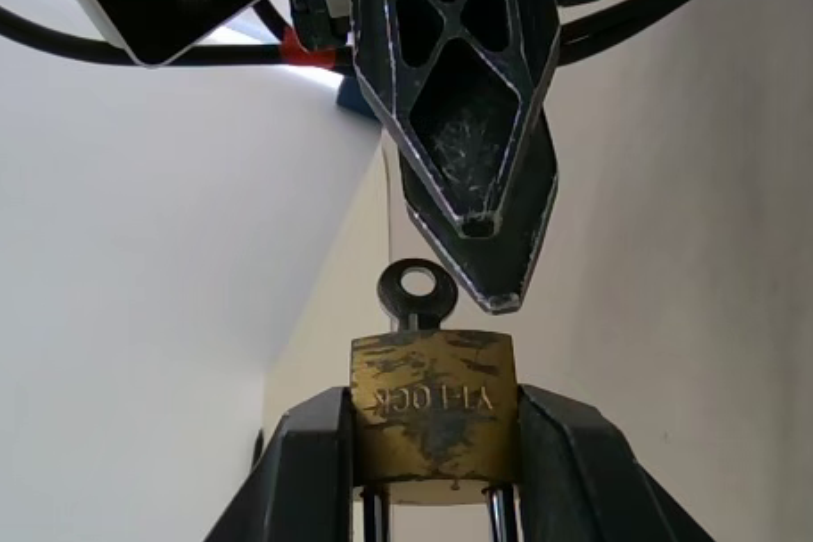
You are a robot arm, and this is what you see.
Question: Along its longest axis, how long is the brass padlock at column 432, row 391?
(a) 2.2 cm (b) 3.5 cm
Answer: b

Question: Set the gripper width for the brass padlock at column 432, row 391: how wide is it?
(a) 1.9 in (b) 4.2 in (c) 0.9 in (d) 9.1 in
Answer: c

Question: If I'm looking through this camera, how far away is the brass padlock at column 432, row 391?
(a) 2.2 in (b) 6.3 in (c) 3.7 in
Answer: c

